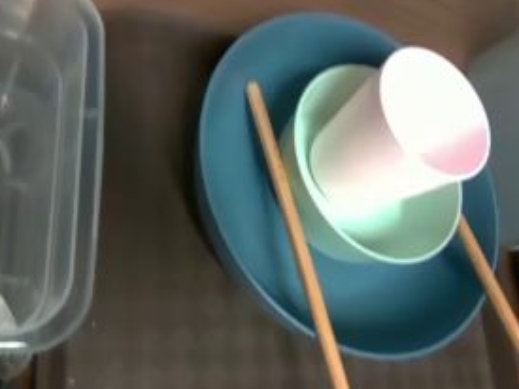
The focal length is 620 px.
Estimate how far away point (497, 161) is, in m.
0.466
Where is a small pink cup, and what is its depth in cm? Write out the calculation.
Location: (401, 144)
Edges: (375, 71), (415, 193)
Size in pixels = √((415 − 375)² + (193 − 71)²) = 128 px
Actual size ≈ 6.6 cm
Depth = focal length × actual size / size in pixels = 620 × 6.6 / 128 = 32.0 cm
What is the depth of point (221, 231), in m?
0.286
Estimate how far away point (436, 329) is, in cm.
33.9
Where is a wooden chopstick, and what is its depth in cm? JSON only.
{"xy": [255, 89], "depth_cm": 35.5}
